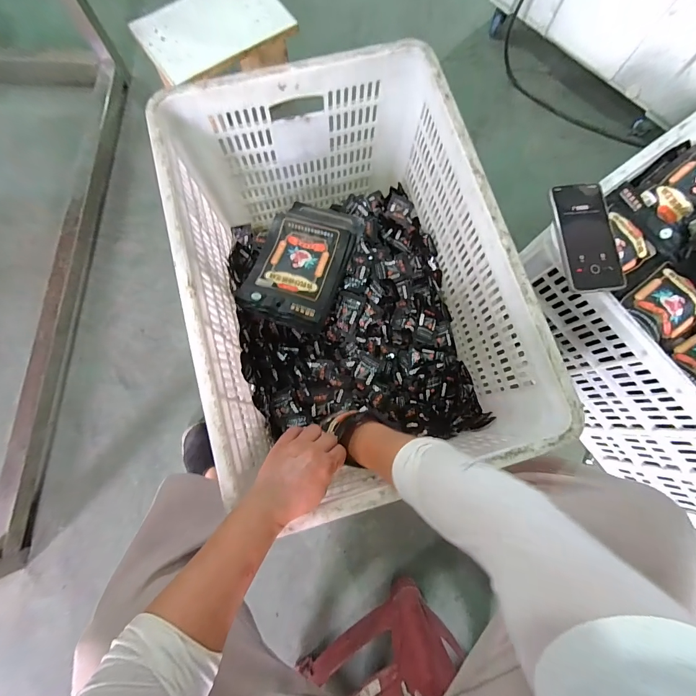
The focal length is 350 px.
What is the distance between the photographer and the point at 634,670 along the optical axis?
146mm

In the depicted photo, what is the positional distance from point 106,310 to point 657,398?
1085 millimetres

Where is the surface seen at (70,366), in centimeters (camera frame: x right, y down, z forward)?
(-59.3, 3.9, 74.1)

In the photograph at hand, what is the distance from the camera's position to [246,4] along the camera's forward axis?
0.77 meters

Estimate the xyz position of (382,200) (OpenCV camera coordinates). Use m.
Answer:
(0.072, -0.309, 0.723)

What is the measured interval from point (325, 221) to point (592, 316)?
1.527ft

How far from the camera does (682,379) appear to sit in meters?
0.46

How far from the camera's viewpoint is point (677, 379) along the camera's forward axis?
1.523 ft

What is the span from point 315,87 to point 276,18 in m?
0.41

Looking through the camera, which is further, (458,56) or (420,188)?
(458,56)

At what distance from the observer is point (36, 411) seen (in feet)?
2.25

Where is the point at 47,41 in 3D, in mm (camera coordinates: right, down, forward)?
(-895, -912, 1033)

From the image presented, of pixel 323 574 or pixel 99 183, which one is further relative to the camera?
pixel 99 183

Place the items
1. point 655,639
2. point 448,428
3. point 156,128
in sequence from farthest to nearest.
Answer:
point 448,428 > point 156,128 > point 655,639

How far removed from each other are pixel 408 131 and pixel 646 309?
0.49 m

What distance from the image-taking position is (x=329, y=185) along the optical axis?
76.0cm

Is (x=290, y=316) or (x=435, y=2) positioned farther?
(x=435, y=2)

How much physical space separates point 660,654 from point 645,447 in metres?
0.59

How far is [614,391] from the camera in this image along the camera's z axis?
0.58m

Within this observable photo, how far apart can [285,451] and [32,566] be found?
2.313 ft

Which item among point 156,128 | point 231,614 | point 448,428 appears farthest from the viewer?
point 448,428

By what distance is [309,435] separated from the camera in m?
0.39

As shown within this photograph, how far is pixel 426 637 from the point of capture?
550 mm
